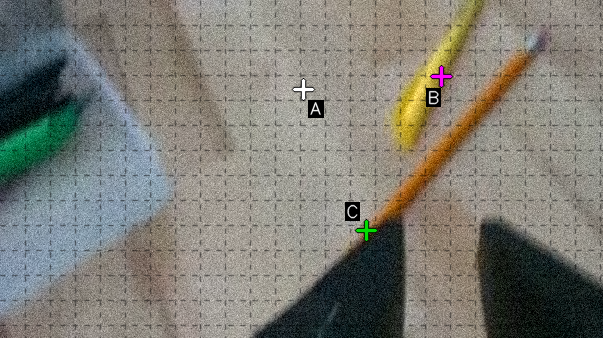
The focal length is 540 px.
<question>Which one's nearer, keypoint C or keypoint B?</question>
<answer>Keypoint C</answer>
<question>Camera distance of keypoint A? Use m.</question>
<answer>0.323 m</answer>
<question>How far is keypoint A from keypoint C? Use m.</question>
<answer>0.103 m</answer>
